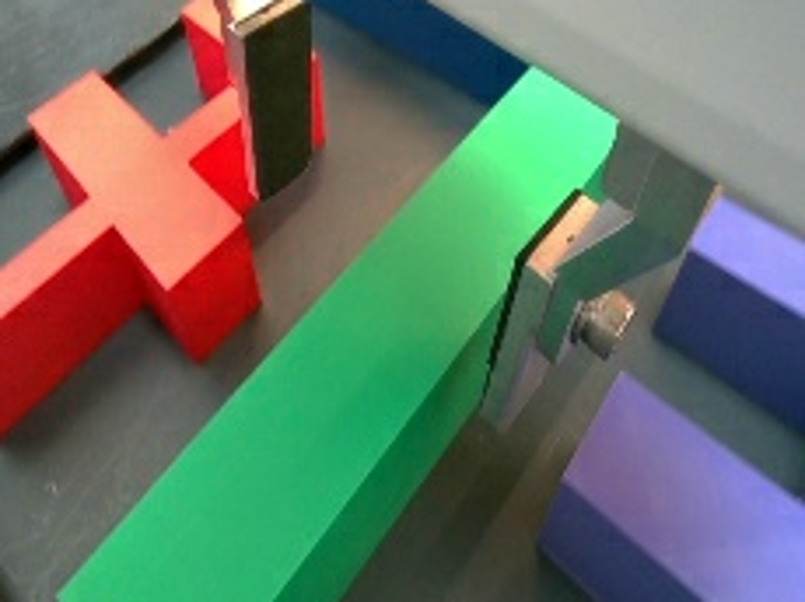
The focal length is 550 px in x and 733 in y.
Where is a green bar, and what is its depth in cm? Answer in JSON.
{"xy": [215, 586], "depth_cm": 11.8}
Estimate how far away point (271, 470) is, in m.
0.129
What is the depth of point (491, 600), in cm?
14.9
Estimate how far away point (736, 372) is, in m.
0.167
